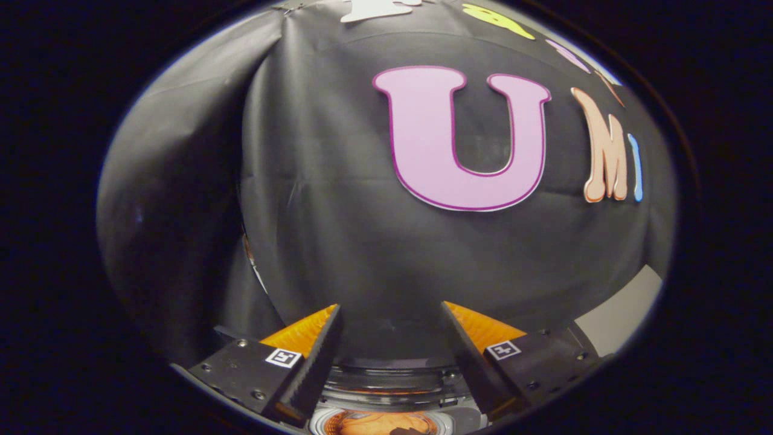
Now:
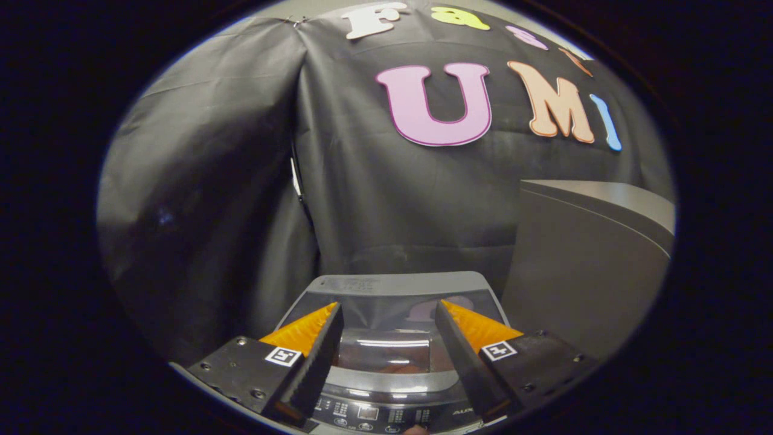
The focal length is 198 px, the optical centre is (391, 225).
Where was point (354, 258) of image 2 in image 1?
hidden
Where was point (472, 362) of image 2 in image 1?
on the gripper
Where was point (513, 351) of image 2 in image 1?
on the gripper
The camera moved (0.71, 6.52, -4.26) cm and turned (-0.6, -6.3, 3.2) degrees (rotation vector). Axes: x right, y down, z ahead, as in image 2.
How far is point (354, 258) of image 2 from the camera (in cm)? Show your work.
Match in image 1: hidden, so can't triangulate
Estimated depth ≈ 40.6 cm
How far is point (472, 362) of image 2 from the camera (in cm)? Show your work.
Match in image 1: it moves with the camera, so can't triangulate
Estimated depth ≈ 6.0 cm
